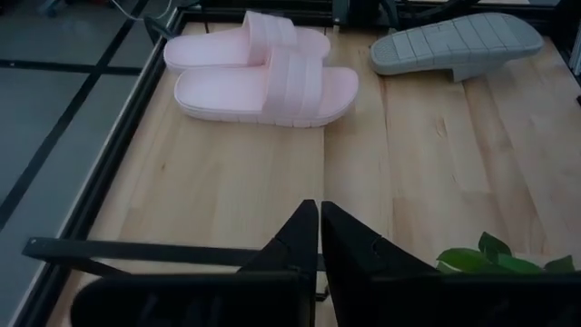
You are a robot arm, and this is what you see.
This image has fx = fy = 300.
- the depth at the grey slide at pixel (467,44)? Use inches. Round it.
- 18 in.
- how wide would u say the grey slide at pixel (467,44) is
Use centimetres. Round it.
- 10 cm.
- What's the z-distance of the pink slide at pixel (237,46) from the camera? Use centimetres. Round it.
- 44 cm.
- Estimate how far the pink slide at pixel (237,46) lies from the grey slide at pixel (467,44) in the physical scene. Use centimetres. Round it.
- 36 cm.
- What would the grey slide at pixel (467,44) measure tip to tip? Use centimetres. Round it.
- 26 cm.
